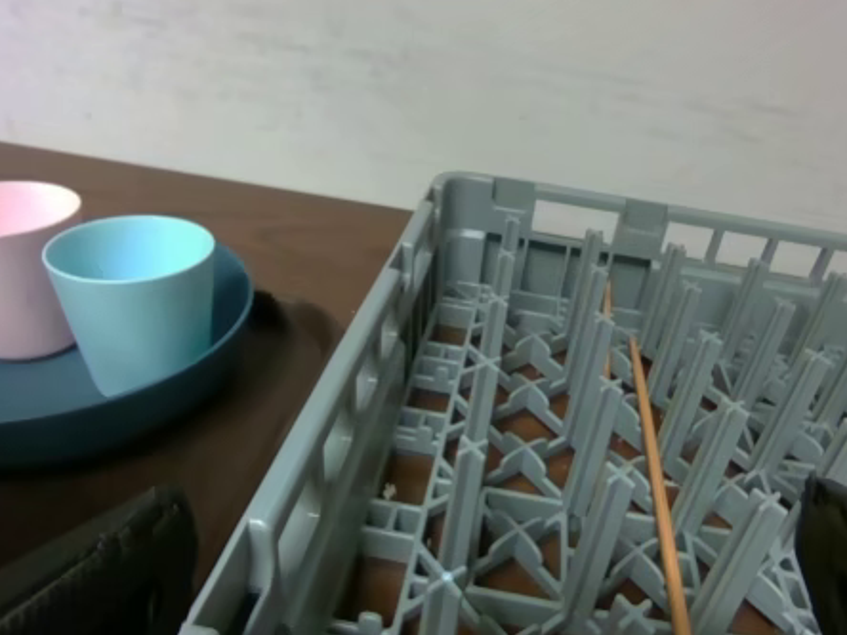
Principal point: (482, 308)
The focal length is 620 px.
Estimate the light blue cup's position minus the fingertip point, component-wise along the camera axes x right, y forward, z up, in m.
(-0.192, 0.241, 0.060)
